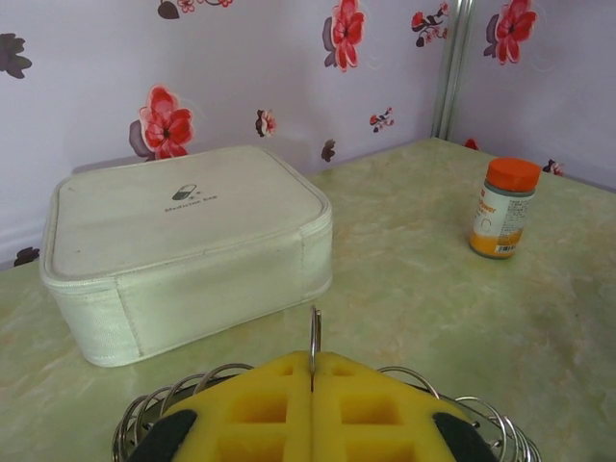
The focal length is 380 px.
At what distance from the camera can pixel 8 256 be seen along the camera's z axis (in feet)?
1.515

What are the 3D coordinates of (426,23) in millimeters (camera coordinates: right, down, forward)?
(225, -392, 710)

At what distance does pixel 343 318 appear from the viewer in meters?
0.369

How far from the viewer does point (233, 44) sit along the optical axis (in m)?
0.518

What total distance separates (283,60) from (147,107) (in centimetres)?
21.4

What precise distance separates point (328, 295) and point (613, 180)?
0.570 metres

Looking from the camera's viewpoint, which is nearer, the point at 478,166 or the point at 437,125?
the point at 478,166

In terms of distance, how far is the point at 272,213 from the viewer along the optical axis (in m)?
0.360

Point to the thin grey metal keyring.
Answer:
[314, 332]

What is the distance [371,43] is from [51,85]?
1.607 feet

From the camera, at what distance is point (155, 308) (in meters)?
0.306

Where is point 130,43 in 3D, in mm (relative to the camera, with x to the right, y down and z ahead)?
(-212, -223, 446)

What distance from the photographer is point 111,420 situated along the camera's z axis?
11.04 inches

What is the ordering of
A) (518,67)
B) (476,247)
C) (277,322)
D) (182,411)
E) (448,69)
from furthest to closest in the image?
(448,69) → (518,67) → (476,247) → (277,322) → (182,411)

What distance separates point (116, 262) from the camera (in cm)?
29.6

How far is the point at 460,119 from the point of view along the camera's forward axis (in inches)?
32.45

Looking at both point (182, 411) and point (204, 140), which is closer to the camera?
point (182, 411)

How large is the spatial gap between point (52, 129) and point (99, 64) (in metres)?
0.094
